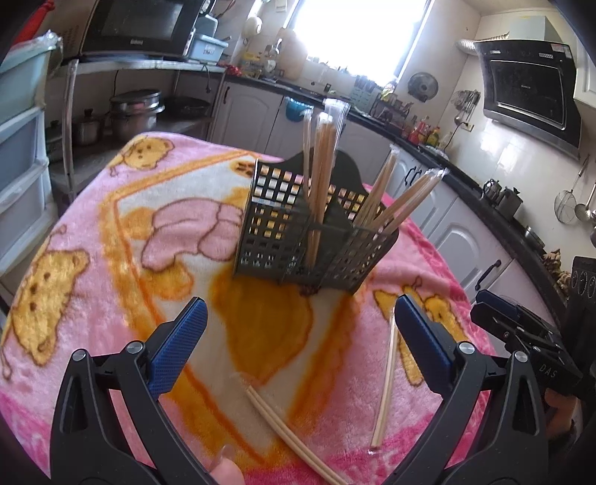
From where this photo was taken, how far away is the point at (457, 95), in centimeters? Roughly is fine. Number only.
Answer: 144
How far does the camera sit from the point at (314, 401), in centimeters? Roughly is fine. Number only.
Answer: 18
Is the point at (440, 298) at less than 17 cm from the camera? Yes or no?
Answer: no
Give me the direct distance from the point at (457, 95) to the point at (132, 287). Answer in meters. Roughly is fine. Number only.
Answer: 2.51
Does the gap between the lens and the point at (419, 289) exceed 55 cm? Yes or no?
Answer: no
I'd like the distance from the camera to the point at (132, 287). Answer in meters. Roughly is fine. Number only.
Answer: 0.20
